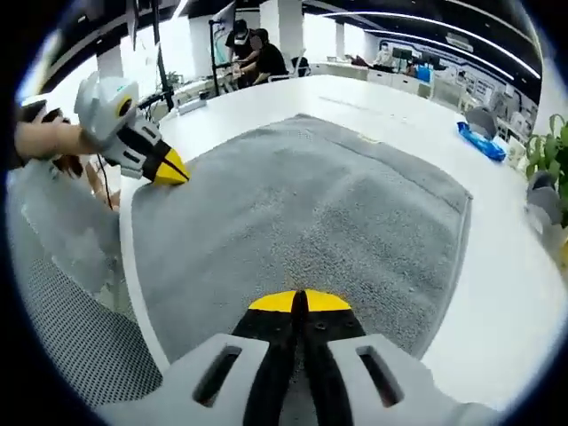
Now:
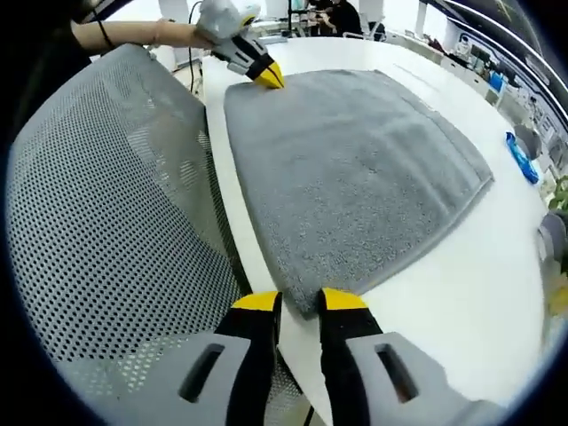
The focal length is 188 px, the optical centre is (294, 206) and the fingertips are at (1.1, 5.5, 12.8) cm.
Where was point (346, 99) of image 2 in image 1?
[266, 171]
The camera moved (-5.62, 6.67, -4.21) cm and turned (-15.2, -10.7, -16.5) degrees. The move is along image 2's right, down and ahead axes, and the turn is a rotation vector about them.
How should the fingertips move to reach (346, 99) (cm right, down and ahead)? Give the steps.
In image 1: (266, 171)
Lens distortion: too large to triangulate
Depth ≈ 24.5 cm
Right of the camera ≈ 7.9 cm
Down from the camera ≈ -16.3 cm
Offset = (right, down, depth) - fingertips = (7.9, -16.3, 24.5) - (1.1, 5.5, 12.8) = (6.8, -21.8, 11.7) cm
Would the fingertips close on that exact spot? no
